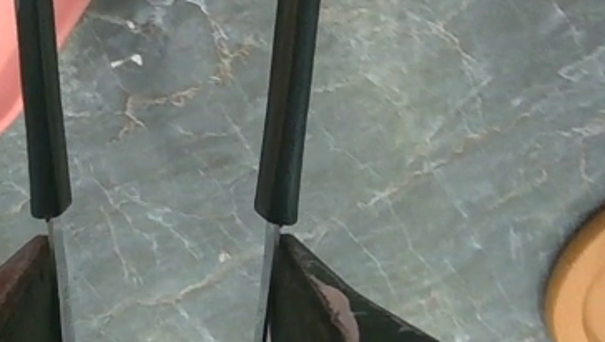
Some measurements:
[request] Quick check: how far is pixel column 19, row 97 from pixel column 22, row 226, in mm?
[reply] About 53 mm.
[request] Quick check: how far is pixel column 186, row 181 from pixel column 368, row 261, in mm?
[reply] About 69 mm.
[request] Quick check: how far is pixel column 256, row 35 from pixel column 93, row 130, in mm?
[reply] About 56 mm.
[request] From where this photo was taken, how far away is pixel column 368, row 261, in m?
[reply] About 0.251 m.
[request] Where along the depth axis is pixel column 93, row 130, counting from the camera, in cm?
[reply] About 20.8 cm.
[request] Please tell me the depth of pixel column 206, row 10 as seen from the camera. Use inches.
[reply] About 7.8 in.
